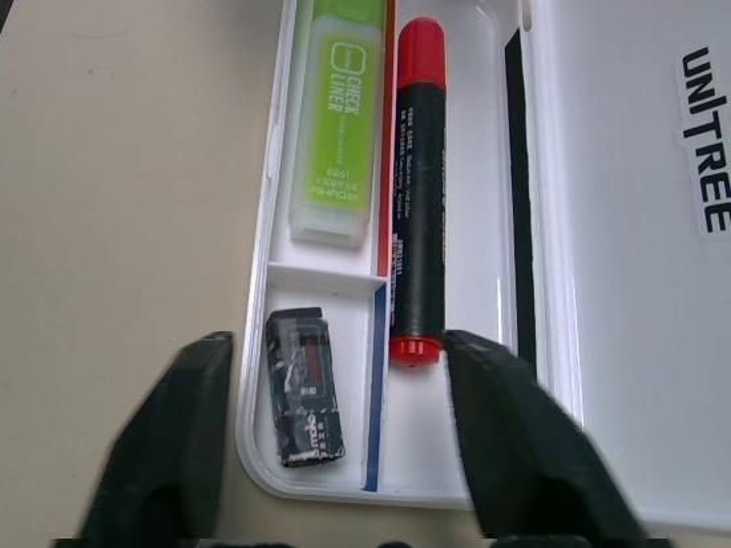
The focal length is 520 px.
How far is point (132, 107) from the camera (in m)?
0.174
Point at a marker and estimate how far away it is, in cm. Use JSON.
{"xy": [419, 120], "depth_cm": 17.3}
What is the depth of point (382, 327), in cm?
15.5
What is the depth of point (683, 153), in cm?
13.8
